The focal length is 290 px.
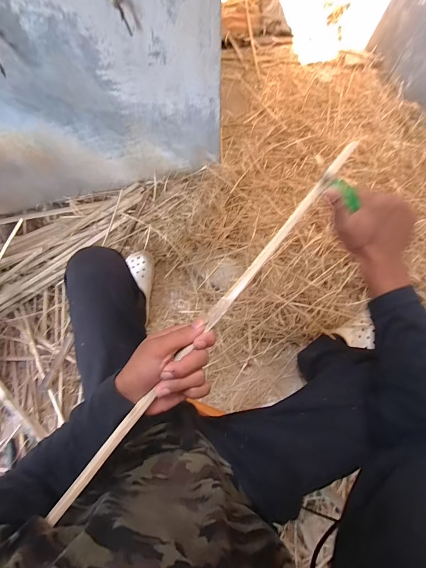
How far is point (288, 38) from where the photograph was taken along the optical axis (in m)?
1.197

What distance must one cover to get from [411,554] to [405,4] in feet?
4.717

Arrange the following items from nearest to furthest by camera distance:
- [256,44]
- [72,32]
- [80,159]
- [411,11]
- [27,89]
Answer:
[72,32] → [27,89] → [80,159] → [411,11] → [256,44]

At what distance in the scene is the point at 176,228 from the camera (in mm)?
934

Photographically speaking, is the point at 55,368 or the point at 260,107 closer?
the point at 55,368

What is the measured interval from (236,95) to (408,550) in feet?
4.311

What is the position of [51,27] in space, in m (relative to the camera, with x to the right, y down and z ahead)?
(-0.296, -0.470, 0.523)

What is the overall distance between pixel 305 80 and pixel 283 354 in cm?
107.0

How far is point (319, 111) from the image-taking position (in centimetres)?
105.7

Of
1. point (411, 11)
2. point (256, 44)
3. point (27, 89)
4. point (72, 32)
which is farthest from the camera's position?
point (256, 44)

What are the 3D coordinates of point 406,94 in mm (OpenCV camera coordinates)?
(669, -655, 987)

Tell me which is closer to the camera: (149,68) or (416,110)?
(149,68)

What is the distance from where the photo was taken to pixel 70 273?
0.464 meters

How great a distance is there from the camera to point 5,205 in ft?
3.098

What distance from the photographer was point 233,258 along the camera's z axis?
34.83 inches

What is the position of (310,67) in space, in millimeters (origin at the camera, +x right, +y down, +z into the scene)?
(395, -874, 1156)

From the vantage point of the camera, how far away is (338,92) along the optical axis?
1.037 m

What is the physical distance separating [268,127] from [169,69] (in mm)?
484

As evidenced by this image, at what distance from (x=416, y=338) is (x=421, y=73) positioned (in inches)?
41.34

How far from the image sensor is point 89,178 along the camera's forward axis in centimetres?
92.7

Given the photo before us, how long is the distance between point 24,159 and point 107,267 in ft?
1.712

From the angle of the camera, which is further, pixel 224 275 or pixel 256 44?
pixel 256 44

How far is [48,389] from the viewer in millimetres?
838
